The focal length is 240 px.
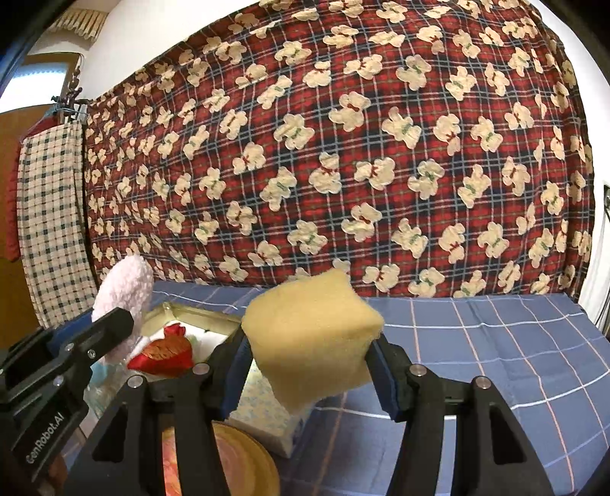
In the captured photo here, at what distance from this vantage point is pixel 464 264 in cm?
39.5

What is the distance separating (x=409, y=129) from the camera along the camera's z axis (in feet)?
1.11

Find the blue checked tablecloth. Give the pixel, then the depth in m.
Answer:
(477, 351), 0.255 m

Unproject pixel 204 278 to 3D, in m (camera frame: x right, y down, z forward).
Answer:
(-0.281, 0.042, 0.594)

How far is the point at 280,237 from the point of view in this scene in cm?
46.9

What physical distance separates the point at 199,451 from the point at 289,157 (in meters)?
0.43

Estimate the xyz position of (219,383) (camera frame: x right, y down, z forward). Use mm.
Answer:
(-31, 42, 70)

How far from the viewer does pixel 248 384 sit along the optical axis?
195 millimetres

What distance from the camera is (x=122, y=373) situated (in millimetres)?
186

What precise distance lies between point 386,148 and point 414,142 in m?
0.06

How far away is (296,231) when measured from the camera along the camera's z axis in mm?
454

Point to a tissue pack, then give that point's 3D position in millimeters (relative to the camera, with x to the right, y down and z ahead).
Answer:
[267, 412], at (-33, 124, 164)

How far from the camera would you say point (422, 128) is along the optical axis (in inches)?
13.02

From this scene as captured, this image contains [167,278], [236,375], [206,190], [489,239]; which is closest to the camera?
[236,375]

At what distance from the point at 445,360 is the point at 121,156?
0.97 m

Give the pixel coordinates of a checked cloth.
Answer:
(50, 229)

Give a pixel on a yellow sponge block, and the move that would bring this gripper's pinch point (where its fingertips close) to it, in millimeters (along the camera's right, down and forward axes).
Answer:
[313, 336], offset (1, -8, -40)

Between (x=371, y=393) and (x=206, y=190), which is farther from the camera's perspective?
(x=206, y=190)

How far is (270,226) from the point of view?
46.6 cm

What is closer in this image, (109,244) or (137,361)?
(137,361)

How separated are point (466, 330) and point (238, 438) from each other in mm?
356
